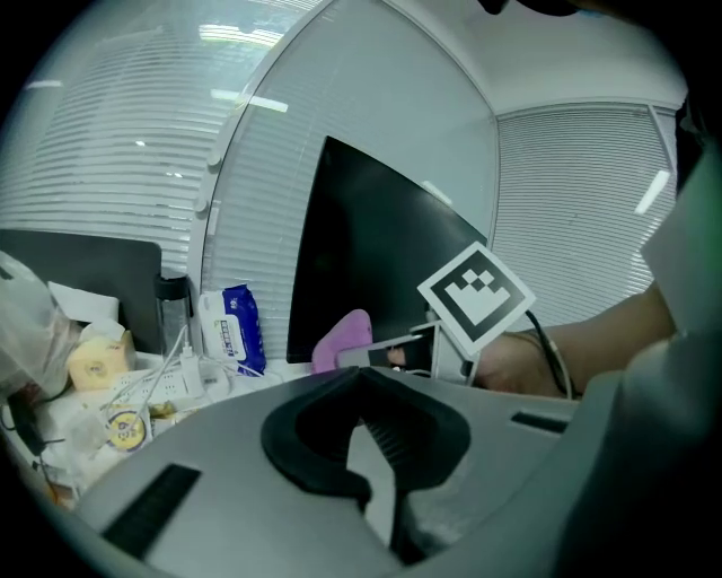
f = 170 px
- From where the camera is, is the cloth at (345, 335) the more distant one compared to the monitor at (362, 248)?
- no
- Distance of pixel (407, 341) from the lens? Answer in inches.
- About 5.2in from the camera.
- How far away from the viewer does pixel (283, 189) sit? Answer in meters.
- About 0.337m.
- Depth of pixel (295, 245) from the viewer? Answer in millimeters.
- It's 383mm away.
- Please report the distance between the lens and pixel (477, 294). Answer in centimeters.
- It's about 10.5cm away.
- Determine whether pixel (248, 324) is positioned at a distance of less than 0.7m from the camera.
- yes
